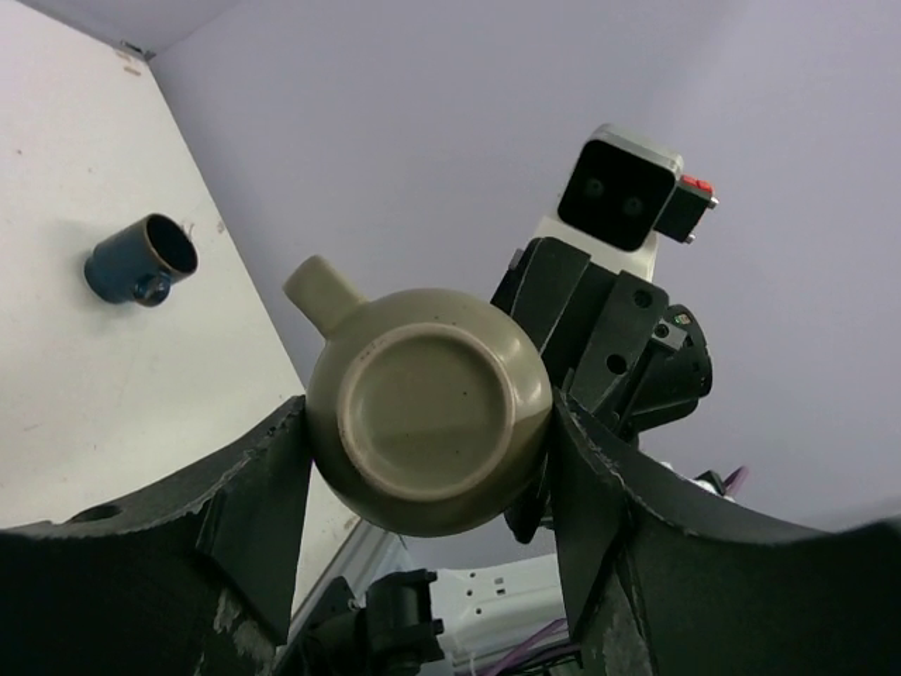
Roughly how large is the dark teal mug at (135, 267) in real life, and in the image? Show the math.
Actual size ≈ 9.4 cm
Edge pixels: (103, 299), (179, 227)
Apparent size = √((179 − 103)² + (299 − 227)²) = 105 px
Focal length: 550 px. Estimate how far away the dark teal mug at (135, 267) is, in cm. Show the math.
Distance = focal length × actual size ÷ apparent size = 550 × 9.4 ÷ 105 = 49.2 cm
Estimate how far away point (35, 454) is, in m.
0.39
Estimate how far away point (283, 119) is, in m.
0.79
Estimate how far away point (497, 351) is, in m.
0.13
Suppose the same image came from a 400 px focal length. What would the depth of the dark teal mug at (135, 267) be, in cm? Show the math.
Distance = focal length × actual size ÷ apparent size = 400 × 9.4 ÷ 105 = 35.8 cm
